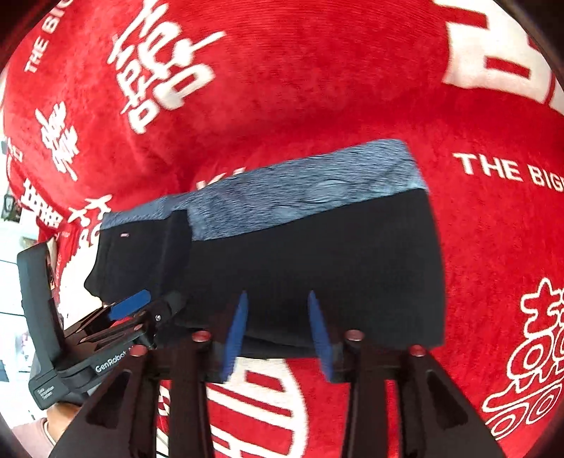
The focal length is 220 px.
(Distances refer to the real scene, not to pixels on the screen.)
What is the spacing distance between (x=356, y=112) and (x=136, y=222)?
0.395 m

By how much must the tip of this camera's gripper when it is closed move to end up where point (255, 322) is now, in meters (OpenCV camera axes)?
(-0.020, 0.035, 0.048)

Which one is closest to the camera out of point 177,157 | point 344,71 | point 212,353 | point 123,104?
point 212,353

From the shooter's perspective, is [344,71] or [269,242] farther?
[269,242]

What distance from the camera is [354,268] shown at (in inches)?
6.54

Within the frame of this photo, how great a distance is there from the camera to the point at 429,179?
17.4 cm

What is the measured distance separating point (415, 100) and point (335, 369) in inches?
8.64

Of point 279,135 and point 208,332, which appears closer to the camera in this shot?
point 208,332

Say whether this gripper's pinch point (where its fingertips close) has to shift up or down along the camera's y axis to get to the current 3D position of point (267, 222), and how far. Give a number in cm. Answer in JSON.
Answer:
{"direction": "up", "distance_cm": 5.4}

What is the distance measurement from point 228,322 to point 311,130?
0.675 ft

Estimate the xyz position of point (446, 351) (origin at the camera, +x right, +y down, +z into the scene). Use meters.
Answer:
(0.151, 0.100, 0.130)

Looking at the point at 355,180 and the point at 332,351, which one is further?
the point at 355,180

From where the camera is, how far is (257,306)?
0.185 m

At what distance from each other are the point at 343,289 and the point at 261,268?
7.8 cm

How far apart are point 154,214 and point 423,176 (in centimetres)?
38.3

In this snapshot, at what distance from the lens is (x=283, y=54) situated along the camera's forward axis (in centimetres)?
12.5

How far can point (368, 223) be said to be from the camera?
17.4cm

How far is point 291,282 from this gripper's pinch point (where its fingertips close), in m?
0.053

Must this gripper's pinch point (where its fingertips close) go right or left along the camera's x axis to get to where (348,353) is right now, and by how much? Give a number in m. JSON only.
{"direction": "right", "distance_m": 0.028}

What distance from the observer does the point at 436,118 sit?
15.1 cm

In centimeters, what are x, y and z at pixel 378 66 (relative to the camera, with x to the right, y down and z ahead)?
(8.2, -14.1, 11.9)

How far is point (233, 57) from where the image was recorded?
0.130 m

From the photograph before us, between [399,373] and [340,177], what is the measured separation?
168mm

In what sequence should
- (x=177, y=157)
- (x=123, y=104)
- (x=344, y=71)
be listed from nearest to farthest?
(x=344, y=71) < (x=123, y=104) < (x=177, y=157)

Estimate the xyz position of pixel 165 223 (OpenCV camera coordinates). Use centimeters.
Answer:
(-17.3, -2.5, 30.0)

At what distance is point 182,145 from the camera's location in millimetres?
242

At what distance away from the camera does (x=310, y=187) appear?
0.198m
